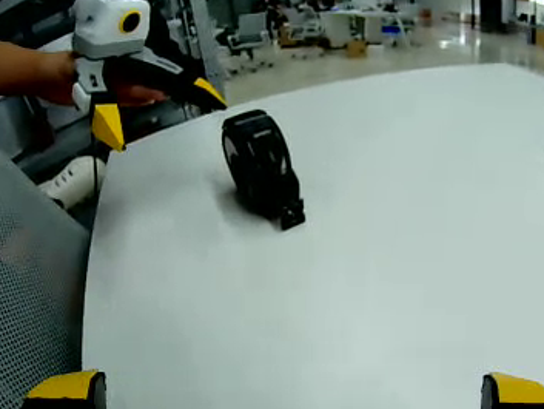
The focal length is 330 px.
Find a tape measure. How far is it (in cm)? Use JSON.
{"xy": [261, 164], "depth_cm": 27.7}
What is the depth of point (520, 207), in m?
0.262
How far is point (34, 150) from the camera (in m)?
1.027
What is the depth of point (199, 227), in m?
0.312
